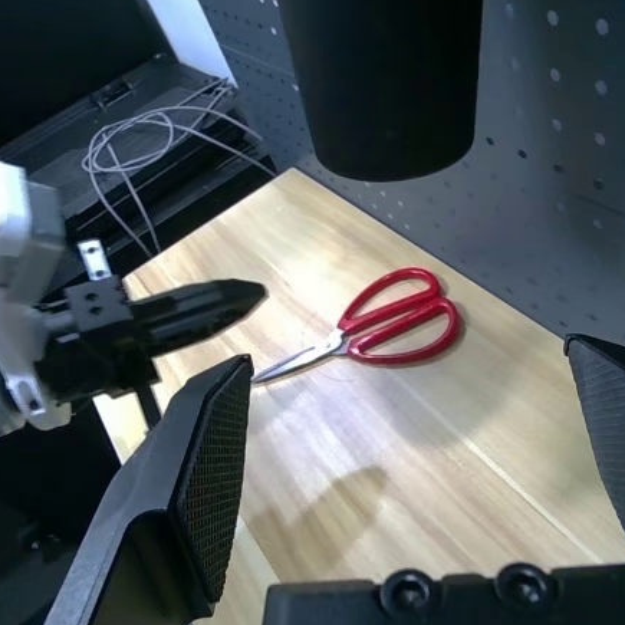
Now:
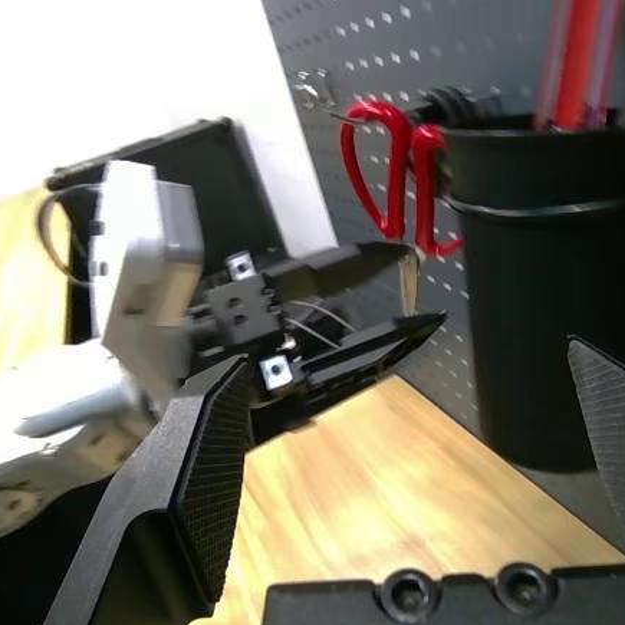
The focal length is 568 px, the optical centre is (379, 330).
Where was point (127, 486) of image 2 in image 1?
on the gripper
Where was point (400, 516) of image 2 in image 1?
[305, 298]
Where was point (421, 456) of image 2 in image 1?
[323, 241]
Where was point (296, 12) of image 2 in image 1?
out of view
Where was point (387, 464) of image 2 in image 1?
[290, 253]
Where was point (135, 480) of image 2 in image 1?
on the gripper
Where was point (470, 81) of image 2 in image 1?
out of view
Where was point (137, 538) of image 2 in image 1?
on the gripper
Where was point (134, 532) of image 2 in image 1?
on the gripper
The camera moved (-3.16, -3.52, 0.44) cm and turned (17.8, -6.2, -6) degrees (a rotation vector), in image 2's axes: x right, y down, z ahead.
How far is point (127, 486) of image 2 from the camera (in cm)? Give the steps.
In image 1: it moves with the camera, so can't triangulate
Depth by eye ≈ 8.5 cm
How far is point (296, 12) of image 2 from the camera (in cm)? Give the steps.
In image 1: out of view, so can't triangulate
Depth by eye ≈ 43.8 cm
